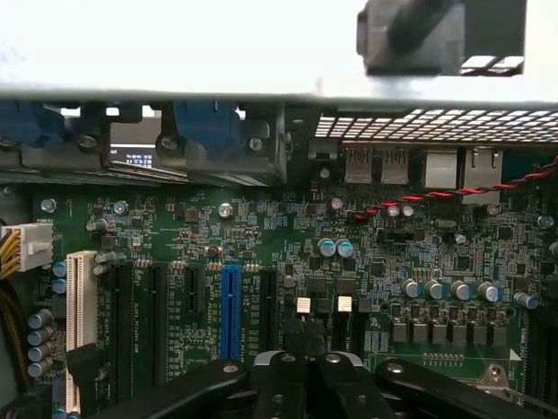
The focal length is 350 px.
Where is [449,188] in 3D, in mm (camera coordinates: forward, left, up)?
(162, -78, 10)

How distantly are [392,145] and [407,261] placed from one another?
0.067m

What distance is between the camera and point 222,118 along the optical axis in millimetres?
70

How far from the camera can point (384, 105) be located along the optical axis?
0.144 feet

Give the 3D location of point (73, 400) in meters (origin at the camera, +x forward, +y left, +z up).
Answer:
(0.186, 0.110, -0.102)

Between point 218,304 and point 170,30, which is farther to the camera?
point 218,304

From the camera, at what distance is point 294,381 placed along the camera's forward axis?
3.60 inches

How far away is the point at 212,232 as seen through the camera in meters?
0.195

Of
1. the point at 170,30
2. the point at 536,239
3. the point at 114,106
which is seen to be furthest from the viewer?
the point at 536,239

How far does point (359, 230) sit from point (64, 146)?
14.6 cm

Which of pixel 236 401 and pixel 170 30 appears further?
pixel 236 401

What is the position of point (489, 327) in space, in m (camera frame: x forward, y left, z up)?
(0.186, -0.112, -0.063)

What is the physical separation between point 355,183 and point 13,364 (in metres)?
0.215

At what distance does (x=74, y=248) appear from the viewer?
199 mm

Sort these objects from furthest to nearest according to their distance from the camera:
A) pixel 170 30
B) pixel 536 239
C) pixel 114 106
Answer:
pixel 536 239
pixel 114 106
pixel 170 30

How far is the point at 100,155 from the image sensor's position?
86mm

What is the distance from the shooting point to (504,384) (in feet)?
0.618

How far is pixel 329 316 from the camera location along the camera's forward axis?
0.190 meters

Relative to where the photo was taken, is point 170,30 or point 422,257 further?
point 422,257

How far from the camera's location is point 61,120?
8.0cm

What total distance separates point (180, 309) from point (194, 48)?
0.585 ft

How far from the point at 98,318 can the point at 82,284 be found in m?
0.026

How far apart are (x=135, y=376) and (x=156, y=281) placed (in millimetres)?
60
